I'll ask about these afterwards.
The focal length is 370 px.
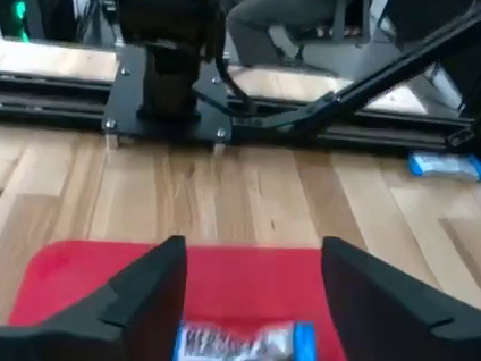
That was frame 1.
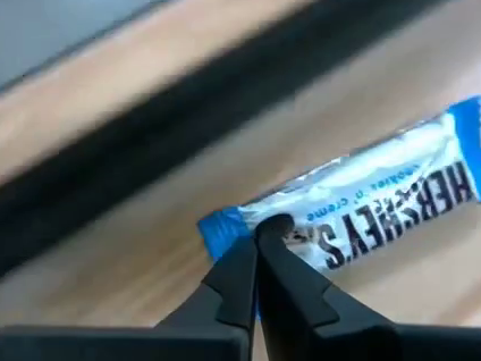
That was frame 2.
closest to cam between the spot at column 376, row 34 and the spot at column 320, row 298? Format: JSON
{"result": "spot at column 320, row 298"}

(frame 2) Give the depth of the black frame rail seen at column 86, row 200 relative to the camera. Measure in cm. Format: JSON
{"result_cm": 9.0}

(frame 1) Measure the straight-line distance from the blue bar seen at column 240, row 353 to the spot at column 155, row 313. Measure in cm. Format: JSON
{"result_cm": 15.7}

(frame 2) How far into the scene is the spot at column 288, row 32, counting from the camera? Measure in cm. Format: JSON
{"result_cm": 9.8}

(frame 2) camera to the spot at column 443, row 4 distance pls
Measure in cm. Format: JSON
{"result_cm": 10.9}

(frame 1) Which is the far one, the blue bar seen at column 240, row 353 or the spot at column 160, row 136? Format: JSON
{"result": "spot at column 160, row 136"}

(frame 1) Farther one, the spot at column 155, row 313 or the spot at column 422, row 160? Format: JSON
{"result": "spot at column 422, row 160"}

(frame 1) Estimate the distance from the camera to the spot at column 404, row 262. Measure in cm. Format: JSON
{"result_cm": 31.6}

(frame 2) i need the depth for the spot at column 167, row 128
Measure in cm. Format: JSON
{"result_cm": 9.2}

